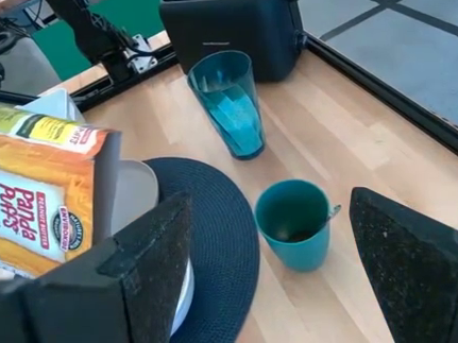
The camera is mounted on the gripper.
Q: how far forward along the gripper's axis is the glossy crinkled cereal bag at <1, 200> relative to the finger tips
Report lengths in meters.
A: 0.201 meters
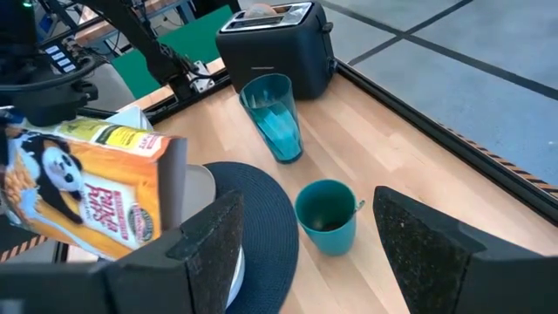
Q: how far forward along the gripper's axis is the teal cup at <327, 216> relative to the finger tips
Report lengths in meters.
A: 0.269 meters
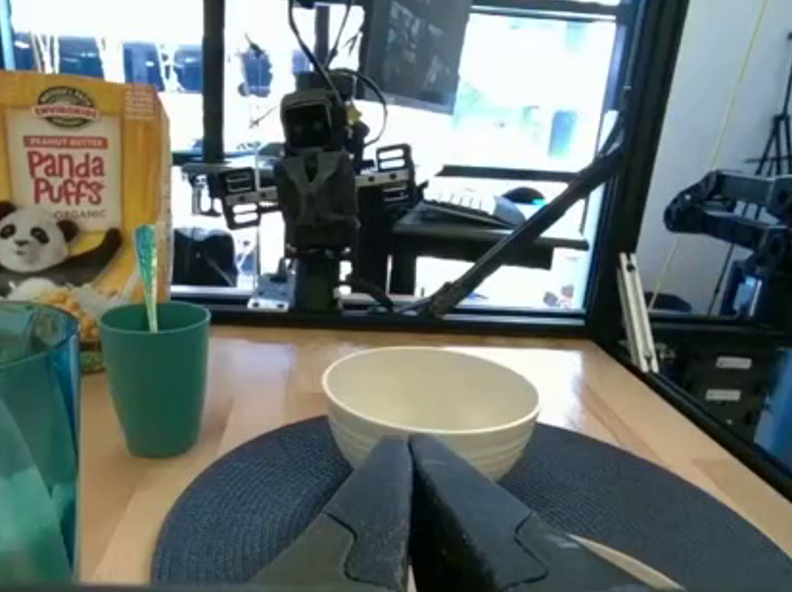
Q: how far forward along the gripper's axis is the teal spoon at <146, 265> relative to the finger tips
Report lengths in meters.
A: 0.380 meters
